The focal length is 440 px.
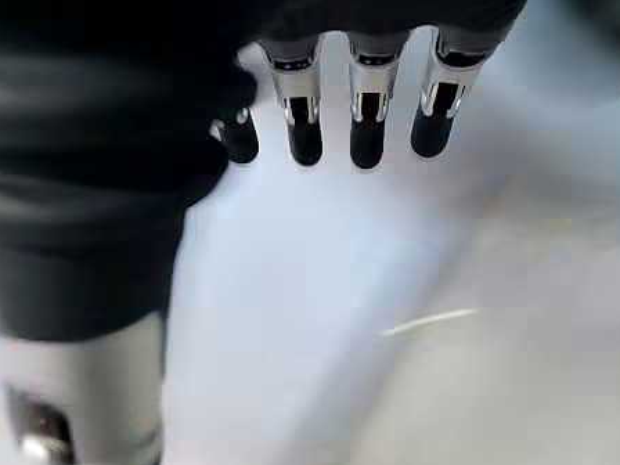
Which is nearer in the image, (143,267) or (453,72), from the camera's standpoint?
(143,267)

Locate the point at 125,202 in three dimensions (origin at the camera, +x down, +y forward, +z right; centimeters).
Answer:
(-0.4, 6.6, -2.7)

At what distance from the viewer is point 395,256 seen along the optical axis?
1.010m

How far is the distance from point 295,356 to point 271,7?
41.03 inches

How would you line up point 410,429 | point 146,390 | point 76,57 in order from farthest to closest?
point 410,429 > point 146,390 > point 76,57

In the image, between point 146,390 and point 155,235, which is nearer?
point 155,235

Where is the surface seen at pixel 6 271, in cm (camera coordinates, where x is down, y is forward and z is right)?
(0.7, 7.5, -5.1)

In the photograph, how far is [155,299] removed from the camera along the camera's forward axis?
10.3 centimetres

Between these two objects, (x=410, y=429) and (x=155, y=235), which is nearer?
(x=155, y=235)

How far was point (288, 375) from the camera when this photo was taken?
1068 mm

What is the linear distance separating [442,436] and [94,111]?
940mm

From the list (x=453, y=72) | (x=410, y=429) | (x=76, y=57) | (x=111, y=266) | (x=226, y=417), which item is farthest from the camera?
(x=226, y=417)

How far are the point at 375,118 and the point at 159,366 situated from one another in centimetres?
12.1

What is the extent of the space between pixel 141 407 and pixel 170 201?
8.2cm

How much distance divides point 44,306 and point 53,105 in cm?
5.1

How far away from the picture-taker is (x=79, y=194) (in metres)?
0.065

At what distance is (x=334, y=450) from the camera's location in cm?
103.7

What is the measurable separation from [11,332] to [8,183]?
0.046m

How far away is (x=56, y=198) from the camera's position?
2.53 inches

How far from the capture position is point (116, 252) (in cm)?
7.6

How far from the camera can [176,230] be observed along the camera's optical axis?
8.1 centimetres

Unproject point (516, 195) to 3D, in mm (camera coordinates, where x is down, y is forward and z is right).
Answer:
(-73, 869, 415)

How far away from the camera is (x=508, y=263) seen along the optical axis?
940 mm
